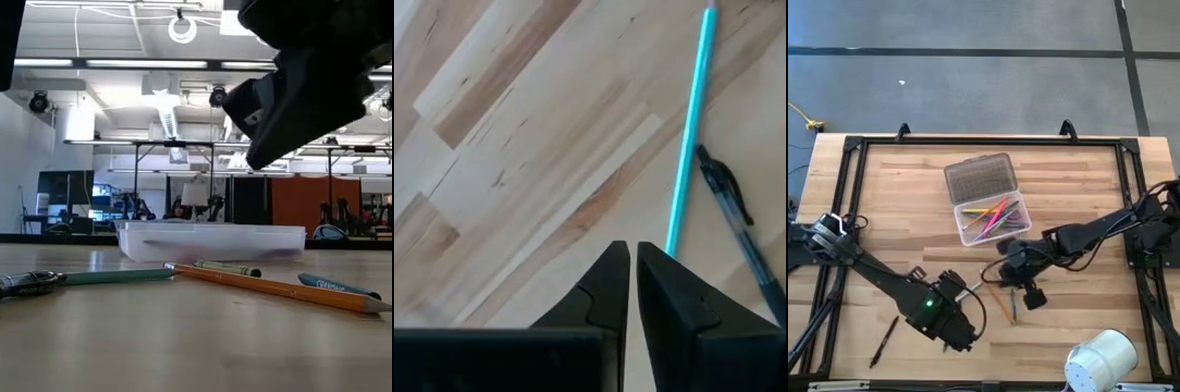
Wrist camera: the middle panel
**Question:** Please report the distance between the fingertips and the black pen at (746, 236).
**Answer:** 4.7 in.

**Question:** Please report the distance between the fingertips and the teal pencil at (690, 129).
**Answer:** 4.8 in.

